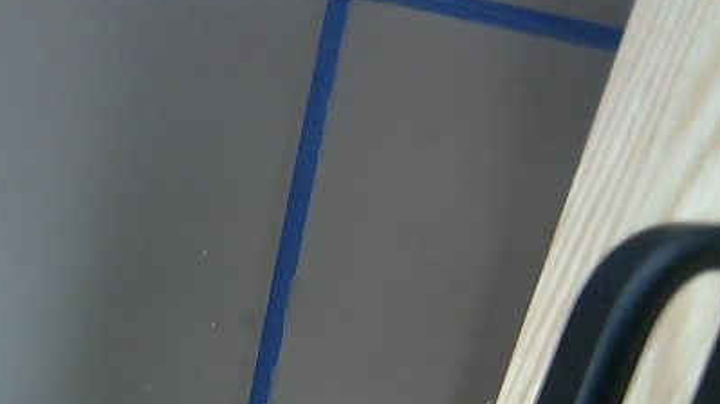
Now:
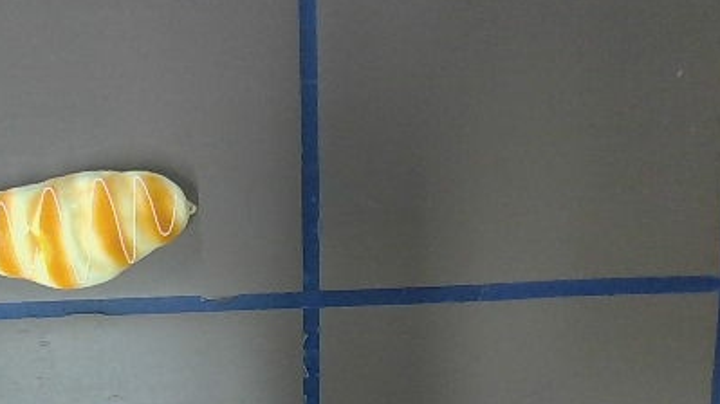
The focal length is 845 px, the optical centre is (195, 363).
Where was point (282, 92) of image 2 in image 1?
out of view
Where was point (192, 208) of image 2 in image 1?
out of view
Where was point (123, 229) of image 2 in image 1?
out of view
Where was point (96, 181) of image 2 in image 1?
out of view
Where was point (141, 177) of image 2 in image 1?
out of view
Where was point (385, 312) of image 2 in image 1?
out of view
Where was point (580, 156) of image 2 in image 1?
[70, 328]
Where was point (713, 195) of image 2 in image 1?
out of view
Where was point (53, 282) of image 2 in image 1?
out of view
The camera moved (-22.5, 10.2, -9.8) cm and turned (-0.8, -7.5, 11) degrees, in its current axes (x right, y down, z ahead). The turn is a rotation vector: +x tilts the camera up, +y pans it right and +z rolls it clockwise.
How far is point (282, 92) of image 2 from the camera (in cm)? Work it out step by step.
In image 1: out of view, so can't triangulate
Depth ≈ 47.2 cm
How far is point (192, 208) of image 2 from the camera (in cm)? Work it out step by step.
In image 1: out of view, so can't triangulate
Depth ≈ 47.8 cm
